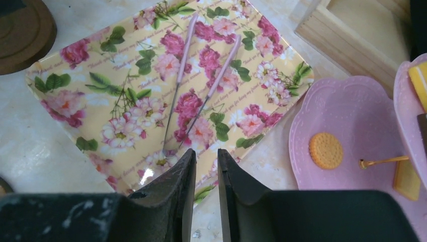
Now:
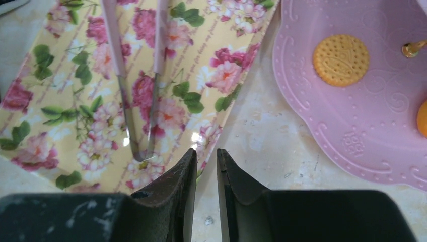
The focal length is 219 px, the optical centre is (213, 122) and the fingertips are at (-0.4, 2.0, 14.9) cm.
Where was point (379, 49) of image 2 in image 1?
[347, 155]
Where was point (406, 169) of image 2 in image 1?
out of view
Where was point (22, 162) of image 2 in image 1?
[51, 107]
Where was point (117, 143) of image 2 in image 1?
[147, 134]
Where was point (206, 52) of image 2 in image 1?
[244, 101]
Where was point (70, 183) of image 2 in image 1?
[88, 148]
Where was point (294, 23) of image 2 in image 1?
[306, 113]
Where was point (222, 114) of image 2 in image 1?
[242, 150]
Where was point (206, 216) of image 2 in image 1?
[196, 229]
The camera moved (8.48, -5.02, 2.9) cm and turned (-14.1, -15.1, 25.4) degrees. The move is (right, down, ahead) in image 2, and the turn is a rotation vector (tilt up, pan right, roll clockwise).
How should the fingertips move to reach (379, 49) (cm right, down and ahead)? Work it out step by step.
In image 1: (347, 155)
Lens distortion: small
With the camera's turn undone = (347, 155) rotated by (14.1, 15.1, -25.4) degrees = (437, 11)
Parallax in x = 437 - 379 = 58 px
Pixels from centre = 437 - 213 = 224 px
Depth = (focal length * move right - pixels from centre * move ahead) / parallax = (219 * 8.48 - 224 * 2.9) / 58 = (1857.12 - 649.6) / 58 = 1207.52 / 58 = 20.8 cm
Right of the camera: about 16.0 cm
Down from the camera: about -7.1 cm
Offset = (right, down, depth) - fingertips = (16.0, -7.1, 20.8) - (-0.4, 2.0, 14.9) = (16.4, -9.1, 5.9) cm
Between the fingers? no
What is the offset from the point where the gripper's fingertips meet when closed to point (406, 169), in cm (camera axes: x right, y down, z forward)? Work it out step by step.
In image 1: out of view, so can't triangulate
Depth by eye: about 18.7 cm
Right of the camera: about 16.8 cm
Down from the camera: about 4.1 cm
Offset = (right, down, depth) - fingertips = (16.8, 4.1, 18.7) - (-0.4, 2.0, 14.9) = (17.2, 2.1, 3.8) cm
Between the fingers? no
